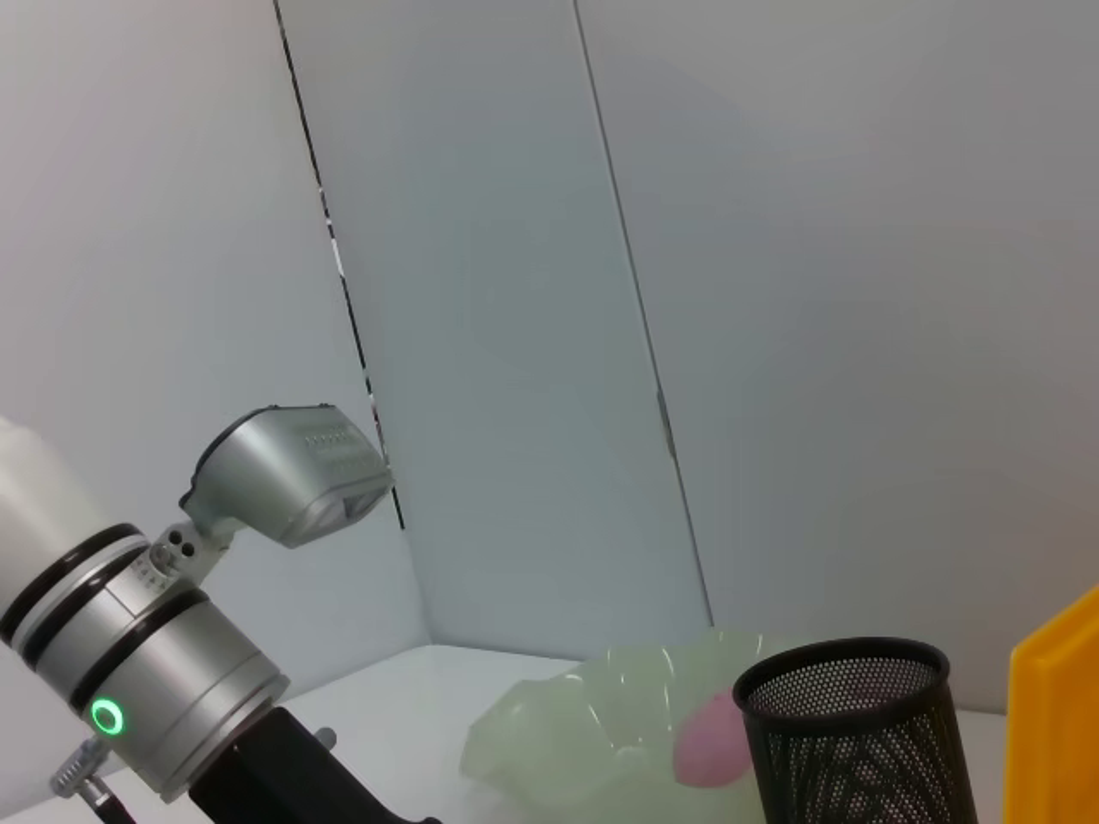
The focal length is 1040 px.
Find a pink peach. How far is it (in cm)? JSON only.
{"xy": [704, 747], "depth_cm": 53.4}
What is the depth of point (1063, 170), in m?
0.50
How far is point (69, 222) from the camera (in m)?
0.87
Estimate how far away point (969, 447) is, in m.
0.57
